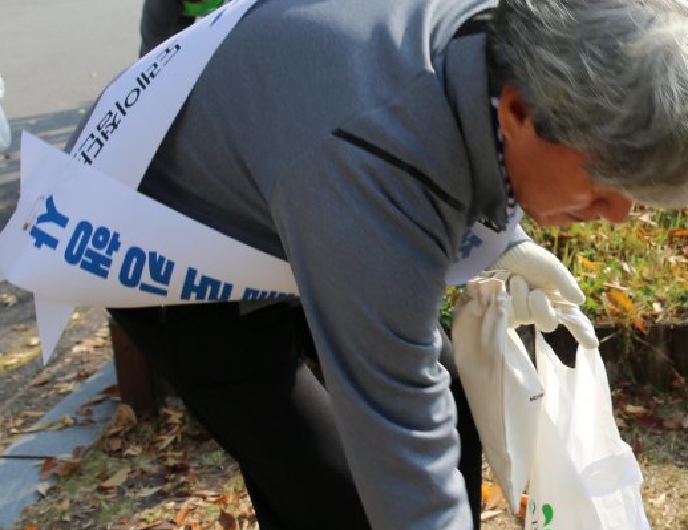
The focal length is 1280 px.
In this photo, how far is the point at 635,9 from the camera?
165 cm

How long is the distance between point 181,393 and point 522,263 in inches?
27.5

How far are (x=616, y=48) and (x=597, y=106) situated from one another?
0.08 m

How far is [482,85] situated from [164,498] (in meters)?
2.40

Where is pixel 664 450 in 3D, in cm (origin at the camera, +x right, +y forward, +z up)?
(93, 365, -54)

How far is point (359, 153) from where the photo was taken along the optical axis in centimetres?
171

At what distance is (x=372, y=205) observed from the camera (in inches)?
66.9

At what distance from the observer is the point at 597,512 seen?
2.29 m

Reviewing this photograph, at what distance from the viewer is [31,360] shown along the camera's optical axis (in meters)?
5.25

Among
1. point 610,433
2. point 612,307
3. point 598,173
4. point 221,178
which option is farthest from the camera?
point 612,307

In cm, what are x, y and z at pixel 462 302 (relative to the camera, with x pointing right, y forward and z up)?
(22, 239, -7)

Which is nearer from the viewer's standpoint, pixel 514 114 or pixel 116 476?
pixel 514 114

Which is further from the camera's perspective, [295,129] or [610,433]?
[610,433]

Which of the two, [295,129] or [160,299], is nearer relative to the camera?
[295,129]

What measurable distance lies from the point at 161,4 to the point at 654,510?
8.78 feet

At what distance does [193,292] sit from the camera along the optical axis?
2089 mm

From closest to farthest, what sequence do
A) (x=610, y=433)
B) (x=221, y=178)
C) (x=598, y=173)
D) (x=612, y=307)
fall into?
1. (x=598, y=173)
2. (x=221, y=178)
3. (x=610, y=433)
4. (x=612, y=307)

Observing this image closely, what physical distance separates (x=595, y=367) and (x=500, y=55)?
2.95ft

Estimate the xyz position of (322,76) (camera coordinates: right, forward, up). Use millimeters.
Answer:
(-28, 1792, 261)

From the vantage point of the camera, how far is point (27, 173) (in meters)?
2.36

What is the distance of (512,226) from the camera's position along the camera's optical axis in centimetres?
224

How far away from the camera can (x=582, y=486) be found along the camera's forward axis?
229cm

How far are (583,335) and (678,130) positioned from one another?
0.96 m
